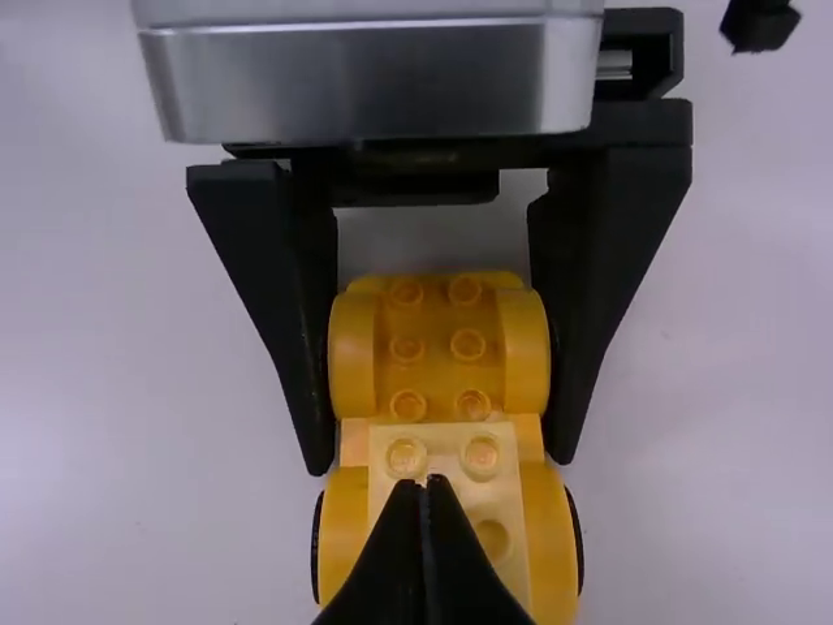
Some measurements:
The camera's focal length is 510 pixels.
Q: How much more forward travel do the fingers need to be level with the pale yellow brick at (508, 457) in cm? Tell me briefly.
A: Something like 1.9 cm.
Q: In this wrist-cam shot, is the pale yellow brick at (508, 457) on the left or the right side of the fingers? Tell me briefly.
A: Confirmed: right.
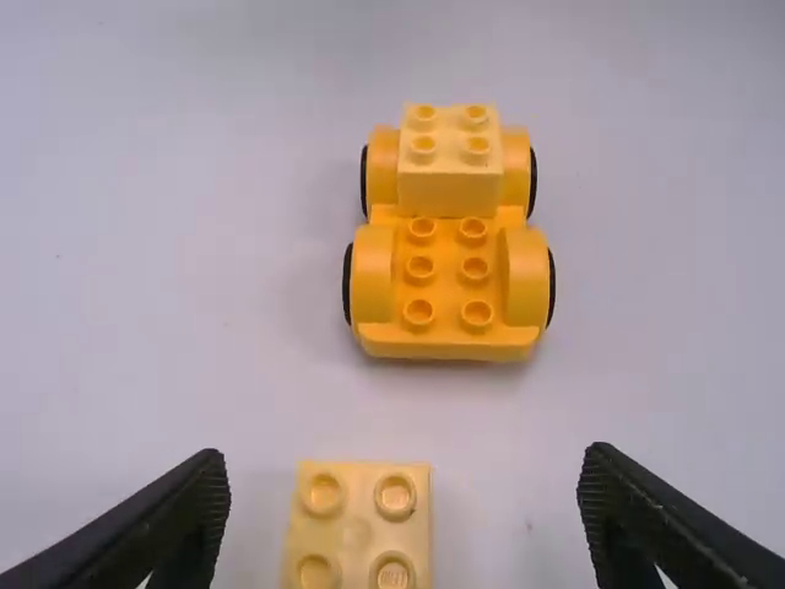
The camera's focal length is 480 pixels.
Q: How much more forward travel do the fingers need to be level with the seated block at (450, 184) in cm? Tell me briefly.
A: Something like 7.7 cm.
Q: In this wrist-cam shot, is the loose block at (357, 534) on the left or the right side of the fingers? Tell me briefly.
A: Confirmed: left.
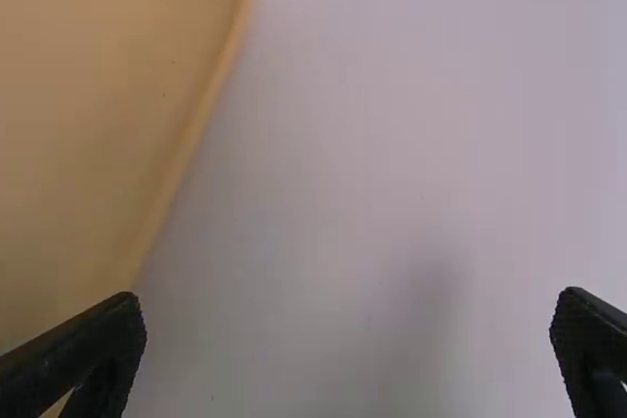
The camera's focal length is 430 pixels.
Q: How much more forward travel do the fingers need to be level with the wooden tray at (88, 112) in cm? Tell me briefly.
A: Something like 3.8 cm.
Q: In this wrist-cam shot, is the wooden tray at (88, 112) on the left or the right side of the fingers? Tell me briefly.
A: Confirmed: left.
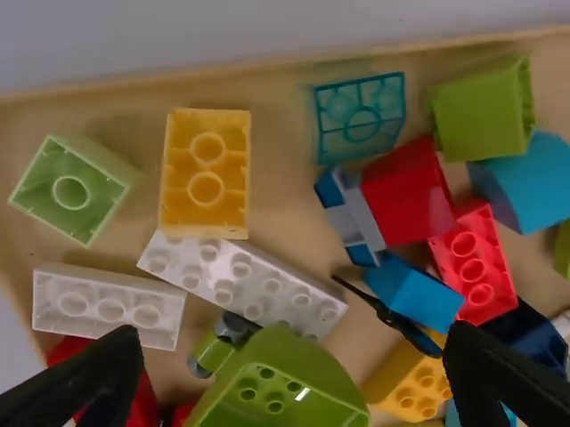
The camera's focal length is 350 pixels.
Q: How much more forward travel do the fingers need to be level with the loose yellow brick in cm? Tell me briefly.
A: Something like 4.8 cm.
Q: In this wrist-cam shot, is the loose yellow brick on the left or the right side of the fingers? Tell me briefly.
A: Confirmed: left.
